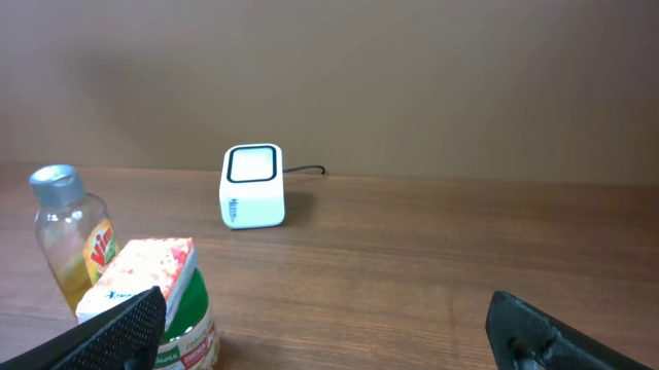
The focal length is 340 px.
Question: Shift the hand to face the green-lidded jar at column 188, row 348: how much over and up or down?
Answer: 10.2 cm left and 14.1 cm down

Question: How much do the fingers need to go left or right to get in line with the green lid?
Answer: 9.9 cm left

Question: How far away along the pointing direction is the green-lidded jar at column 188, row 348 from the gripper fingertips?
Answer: 9.9 cm

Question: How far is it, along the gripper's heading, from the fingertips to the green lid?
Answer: 11.3 cm

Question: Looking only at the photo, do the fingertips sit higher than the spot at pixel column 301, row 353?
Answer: yes

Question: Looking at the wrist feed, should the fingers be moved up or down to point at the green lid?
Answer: down

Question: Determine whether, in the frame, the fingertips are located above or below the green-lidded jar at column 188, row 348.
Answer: above

